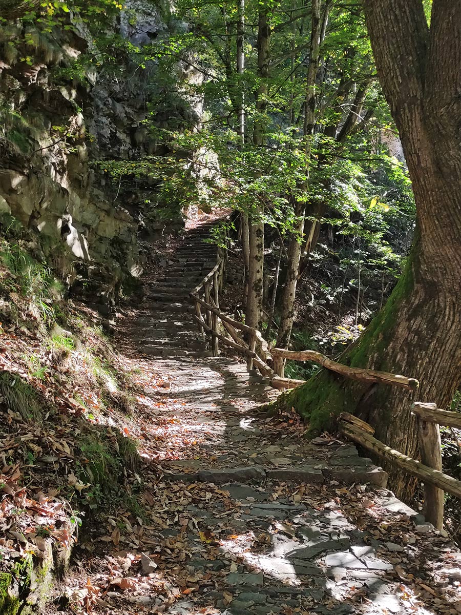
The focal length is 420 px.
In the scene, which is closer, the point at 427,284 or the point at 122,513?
the point at 122,513

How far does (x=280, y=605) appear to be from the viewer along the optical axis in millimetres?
2473

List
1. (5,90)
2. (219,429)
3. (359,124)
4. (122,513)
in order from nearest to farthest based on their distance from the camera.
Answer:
(122,513)
(219,429)
(5,90)
(359,124)

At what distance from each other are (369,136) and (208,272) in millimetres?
7934

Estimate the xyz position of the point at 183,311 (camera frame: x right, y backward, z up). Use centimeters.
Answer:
(-134, -1198, -12)

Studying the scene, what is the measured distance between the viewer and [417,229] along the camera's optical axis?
4.43 m

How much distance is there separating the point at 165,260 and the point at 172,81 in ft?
18.1

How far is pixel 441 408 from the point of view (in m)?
4.45

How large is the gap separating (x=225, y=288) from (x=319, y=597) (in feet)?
43.0

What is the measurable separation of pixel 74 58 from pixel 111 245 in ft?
14.6

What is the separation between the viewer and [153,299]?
1247 centimetres

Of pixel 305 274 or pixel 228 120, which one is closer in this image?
pixel 228 120

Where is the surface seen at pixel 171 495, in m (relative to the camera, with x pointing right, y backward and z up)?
(-0.51, -3.68, -1.63)

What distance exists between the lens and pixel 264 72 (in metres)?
9.65

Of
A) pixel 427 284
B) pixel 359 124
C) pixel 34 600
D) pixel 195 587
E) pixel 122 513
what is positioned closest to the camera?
pixel 34 600

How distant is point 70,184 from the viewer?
9.11 meters

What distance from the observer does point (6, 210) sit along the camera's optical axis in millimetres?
6105

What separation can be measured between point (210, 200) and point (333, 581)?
25.1 feet

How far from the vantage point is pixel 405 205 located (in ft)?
42.7

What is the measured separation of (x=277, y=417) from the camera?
555 cm

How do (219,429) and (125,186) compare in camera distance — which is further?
(125,186)

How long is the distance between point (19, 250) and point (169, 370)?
3.98 metres

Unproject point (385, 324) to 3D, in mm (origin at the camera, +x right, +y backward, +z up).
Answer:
(1683, -4574, -186)
